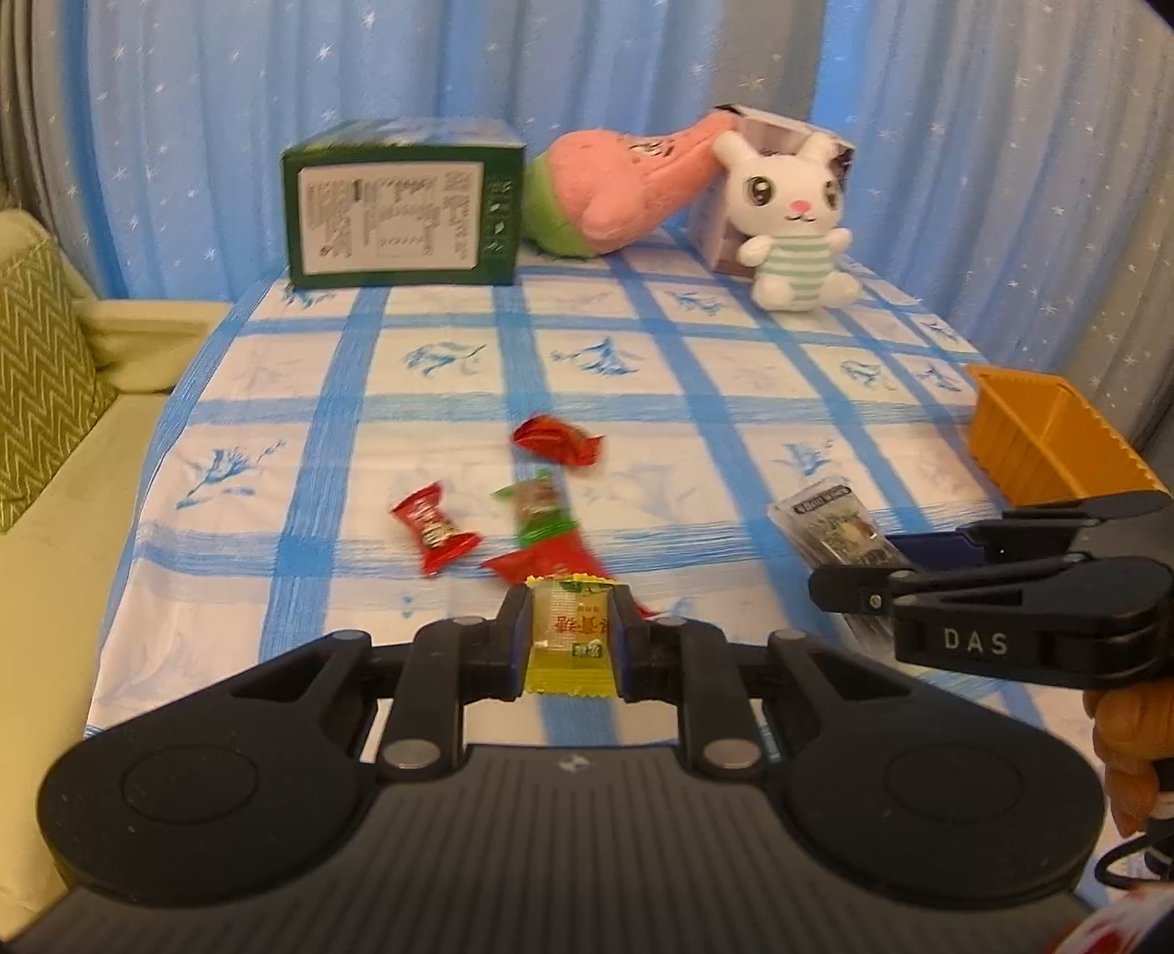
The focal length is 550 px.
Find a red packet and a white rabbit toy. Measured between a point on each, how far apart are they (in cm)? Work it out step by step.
Red packet: at (438, 538), depth ≈ 23.7 cm
White rabbit toy: at (784, 200), depth ≈ 44.1 cm
Offset across the image ≈ 37.8 cm
Depth offset = 44.1 - 23.7 = 20.4 cm
Distance = sqrt(offset across the image^2 + depth offset^2) = sqrt(37.8^2 + 20.4^2) = 43.0 cm
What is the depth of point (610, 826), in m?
0.049
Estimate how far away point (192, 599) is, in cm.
20.1
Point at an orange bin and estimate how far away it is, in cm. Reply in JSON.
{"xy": [1029, 448], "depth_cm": 29.6}
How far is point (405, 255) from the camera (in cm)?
42.6
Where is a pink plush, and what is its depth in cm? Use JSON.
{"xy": [617, 183], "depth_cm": 47.2}
